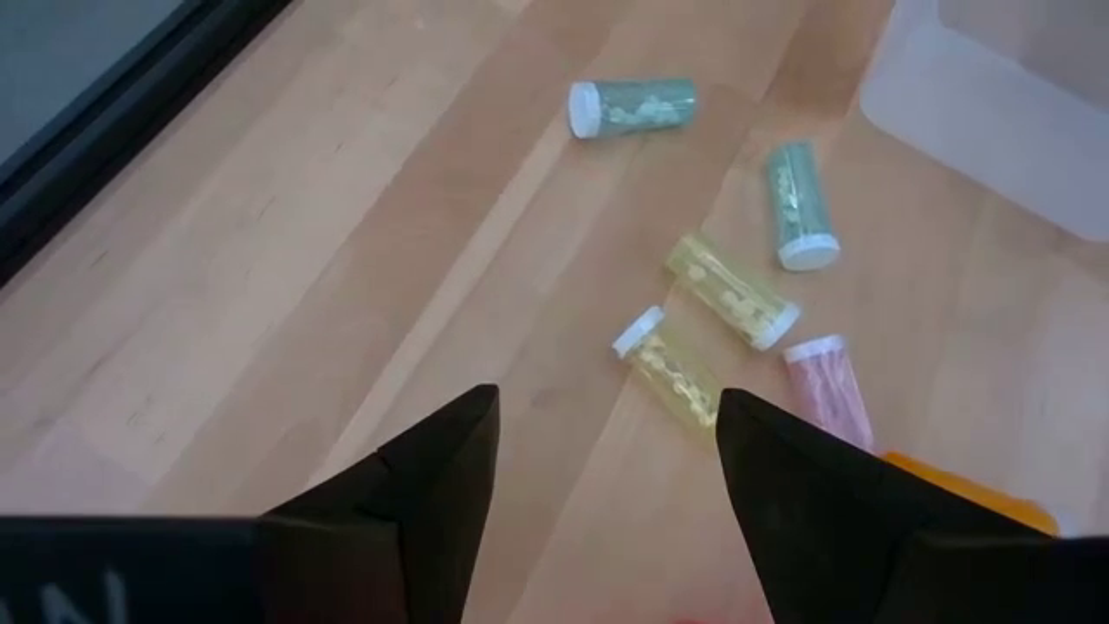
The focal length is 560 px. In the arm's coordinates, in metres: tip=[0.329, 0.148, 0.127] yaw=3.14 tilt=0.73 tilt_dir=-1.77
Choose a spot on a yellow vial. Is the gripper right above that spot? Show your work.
Yellow vial: pixel (648, 347)
Spot straight below the gripper: (531, 479)
Offset right in the picture: about 0.048 m
Offset up in the picture: about 0.053 m
Picture right, in the arm's axes = (cos(yaw), sin(yaw)) = (cos(3.14), sin(3.14)) = (-1.000, 0.002)
Picture up, in the arm's axes = (-sin(yaw), cos(yaw)) = (-0.002, -1.000)
Move = offset right * picture right + offset up * picture up = 0.048 * (-1.000, 0.002) + 0.053 * (-0.002, -1.000) = (-0.048, -0.053) m
Target = tip + move = (0.329, 0.148) + (-0.048, -0.053) = (0.281, 0.095) m
Distance to move = sqrt((-0.048)^2 + (-0.053)^2) = 0.072 m
Lined up (within 0.02 m)? 0.072 >= 0.02, so no
